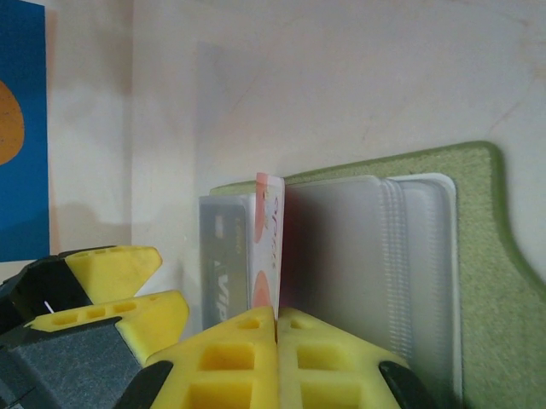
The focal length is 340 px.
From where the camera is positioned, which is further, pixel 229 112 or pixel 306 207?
pixel 229 112

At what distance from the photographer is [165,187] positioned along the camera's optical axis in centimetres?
32.3

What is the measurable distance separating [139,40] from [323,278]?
52.7 cm

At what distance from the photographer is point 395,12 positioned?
8.1cm

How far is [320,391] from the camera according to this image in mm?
60

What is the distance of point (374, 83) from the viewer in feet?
0.28

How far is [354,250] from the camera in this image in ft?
0.30

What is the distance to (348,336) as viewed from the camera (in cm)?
7.4

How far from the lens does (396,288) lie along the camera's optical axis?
0.257 feet

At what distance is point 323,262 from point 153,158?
324 mm

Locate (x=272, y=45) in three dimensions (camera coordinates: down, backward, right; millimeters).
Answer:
(-64, -134, 0)

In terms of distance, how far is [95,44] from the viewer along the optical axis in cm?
57.4

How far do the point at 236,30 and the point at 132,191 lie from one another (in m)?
0.46

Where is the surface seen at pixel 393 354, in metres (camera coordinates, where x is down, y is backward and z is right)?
(0.030, -0.067, 0.025)

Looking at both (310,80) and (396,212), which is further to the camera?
(310,80)

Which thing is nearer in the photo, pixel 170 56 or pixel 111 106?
pixel 170 56

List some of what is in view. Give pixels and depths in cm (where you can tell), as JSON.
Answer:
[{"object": "clear credit card", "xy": [267, 247]}, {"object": "open olive card holder", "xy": [482, 273], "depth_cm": 6.1}]
